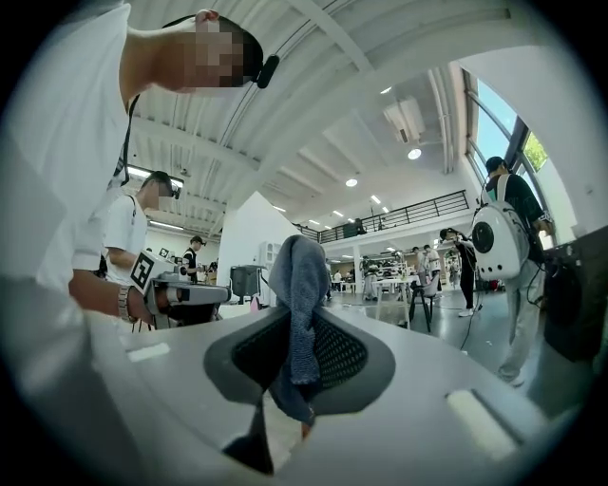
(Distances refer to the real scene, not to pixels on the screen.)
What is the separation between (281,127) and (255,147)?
531mm

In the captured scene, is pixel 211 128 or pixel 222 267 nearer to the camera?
pixel 211 128

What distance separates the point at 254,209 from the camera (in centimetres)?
430.7

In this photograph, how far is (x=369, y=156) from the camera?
561.3 centimetres

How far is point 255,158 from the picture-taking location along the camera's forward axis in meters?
2.035

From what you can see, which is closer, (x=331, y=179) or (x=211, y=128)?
(x=211, y=128)

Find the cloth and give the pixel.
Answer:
(299,284)

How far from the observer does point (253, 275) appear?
9.145ft

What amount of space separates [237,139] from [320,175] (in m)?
6.250

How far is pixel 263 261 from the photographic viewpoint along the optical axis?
13.634 feet

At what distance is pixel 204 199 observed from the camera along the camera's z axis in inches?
124.14

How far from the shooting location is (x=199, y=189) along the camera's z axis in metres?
2.709

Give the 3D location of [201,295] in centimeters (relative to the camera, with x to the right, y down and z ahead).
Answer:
(-15.7, 8.7, 18.2)

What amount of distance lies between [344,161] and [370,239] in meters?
3.892

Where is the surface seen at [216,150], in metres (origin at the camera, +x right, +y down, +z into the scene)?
(-1.259, -1.250, 1.655)

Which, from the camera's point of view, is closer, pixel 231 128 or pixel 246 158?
pixel 231 128

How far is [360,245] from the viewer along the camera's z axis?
6855 mm

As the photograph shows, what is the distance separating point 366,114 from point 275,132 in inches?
165.97
